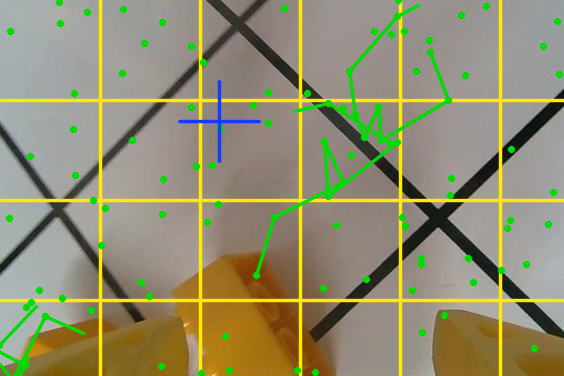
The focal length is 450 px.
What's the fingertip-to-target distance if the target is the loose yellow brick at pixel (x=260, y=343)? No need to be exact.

3 cm

